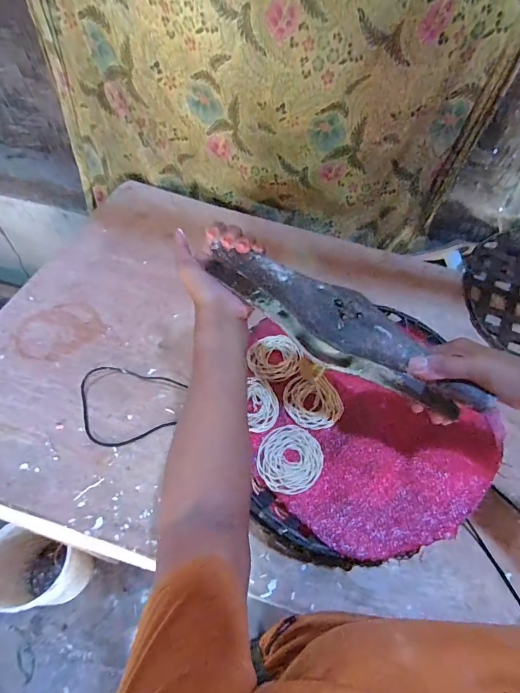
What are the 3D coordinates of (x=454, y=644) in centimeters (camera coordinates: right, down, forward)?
(14.2, 21.8, 26.7)

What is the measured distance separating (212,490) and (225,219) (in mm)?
626

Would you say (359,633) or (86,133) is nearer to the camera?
(359,633)

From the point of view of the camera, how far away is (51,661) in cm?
118.4

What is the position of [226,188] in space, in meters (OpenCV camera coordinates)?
(-0.072, -0.351, 0.926)

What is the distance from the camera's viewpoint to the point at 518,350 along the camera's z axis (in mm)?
649

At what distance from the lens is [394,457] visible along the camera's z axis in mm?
458

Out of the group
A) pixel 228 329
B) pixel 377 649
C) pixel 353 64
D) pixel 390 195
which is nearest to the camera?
pixel 377 649

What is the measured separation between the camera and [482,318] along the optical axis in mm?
692

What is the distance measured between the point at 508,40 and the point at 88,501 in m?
0.875

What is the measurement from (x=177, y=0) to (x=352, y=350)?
2.111 ft

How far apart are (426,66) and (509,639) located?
29.14 inches

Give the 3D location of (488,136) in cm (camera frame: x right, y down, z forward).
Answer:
(43.8, -39.7, 76.5)

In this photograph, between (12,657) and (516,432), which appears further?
(12,657)

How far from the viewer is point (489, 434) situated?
18.24 inches

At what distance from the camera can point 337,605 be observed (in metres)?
0.438

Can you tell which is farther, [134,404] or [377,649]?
[134,404]

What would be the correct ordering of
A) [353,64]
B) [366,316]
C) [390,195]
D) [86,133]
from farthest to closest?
[86,133], [390,195], [353,64], [366,316]

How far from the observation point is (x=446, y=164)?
2.403 feet

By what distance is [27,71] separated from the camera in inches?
38.51

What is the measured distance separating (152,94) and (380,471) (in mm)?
791

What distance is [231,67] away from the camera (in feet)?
2.317

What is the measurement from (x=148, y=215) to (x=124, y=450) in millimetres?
478
